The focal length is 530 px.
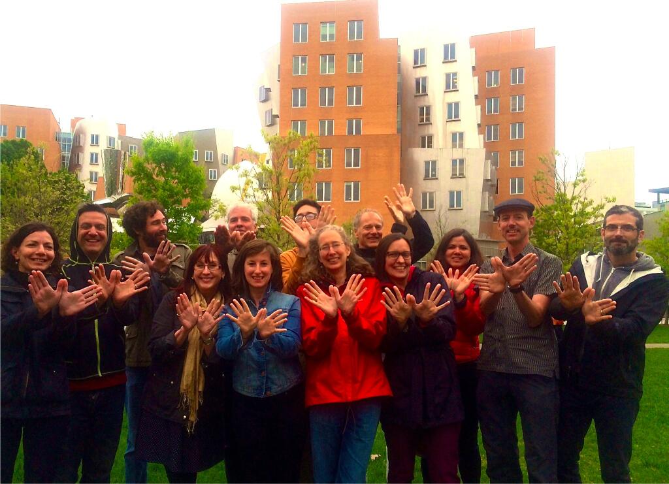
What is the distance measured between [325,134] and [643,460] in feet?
121

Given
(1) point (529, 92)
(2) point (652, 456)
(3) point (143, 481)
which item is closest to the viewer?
(3) point (143, 481)

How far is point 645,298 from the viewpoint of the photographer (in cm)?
428

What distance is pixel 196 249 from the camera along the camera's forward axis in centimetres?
421

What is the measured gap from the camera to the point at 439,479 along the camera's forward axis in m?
3.91

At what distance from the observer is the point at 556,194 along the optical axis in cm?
2591

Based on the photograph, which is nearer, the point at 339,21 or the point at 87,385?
the point at 87,385

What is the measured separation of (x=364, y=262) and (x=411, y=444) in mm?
1445

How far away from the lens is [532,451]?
13.5 feet

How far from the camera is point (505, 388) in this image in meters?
4.29

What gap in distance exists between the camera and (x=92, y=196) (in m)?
60.0

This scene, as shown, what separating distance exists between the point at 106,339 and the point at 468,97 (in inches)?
1659

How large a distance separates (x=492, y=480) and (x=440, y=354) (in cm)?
114

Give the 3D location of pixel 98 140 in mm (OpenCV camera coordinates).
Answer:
(-28165, -12076, 63375)

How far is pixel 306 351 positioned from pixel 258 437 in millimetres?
742

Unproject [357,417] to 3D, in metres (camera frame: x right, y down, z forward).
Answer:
(0.17, 1.31, 3.96)

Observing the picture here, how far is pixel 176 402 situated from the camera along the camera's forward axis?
4008 millimetres

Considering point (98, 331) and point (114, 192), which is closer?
point (98, 331)

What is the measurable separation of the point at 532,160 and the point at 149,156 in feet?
109

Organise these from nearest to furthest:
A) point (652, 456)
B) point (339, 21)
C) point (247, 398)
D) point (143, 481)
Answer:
1. point (247, 398)
2. point (143, 481)
3. point (652, 456)
4. point (339, 21)

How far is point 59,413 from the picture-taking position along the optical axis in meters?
3.82

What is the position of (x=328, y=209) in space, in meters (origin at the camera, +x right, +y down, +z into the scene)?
(-0.06, -0.34, 5.50)

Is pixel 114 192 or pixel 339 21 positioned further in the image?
pixel 114 192
